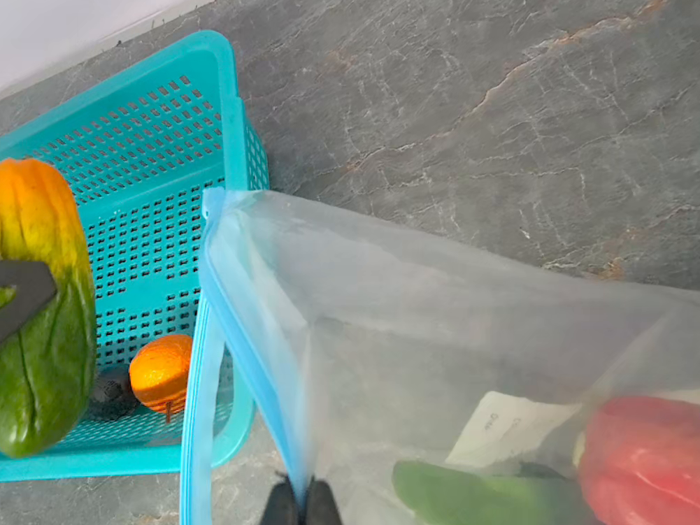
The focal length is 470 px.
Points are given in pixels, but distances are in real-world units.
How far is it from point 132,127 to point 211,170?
0.08m

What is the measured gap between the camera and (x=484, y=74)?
13.50 inches

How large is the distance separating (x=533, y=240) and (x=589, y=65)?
114 millimetres

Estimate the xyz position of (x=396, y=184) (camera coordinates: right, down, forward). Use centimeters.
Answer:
(3.3, -5.5, 35.1)

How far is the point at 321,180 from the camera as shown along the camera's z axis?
0.38 m

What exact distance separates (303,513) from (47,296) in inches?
6.44

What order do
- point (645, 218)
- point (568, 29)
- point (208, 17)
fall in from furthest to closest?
point (208, 17), point (568, 29), point (645, 218)

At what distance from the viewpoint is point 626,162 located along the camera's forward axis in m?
0.30

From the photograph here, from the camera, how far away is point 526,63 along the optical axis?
33.4cm

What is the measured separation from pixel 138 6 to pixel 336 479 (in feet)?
1.67

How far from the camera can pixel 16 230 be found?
19.5 cm

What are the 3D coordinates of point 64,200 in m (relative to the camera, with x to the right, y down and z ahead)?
(-0.141, -0.029, 0.215)

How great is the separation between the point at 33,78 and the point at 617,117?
65.9 centimetres

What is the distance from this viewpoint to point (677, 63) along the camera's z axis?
0.30 m

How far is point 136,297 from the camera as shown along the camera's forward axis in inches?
16.64

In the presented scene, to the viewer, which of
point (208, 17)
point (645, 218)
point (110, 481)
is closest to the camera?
point (645, 218)

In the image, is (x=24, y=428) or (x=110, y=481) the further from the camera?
(x=110, y=481)

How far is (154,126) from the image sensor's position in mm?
374

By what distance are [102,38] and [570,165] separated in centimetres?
53.8

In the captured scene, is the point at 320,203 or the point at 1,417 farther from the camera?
the point at 320,203

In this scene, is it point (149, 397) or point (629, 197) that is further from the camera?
point (149, 397)

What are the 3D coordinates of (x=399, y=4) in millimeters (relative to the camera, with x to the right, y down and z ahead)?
(39, -197, 381)

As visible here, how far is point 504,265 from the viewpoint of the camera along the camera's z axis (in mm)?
314
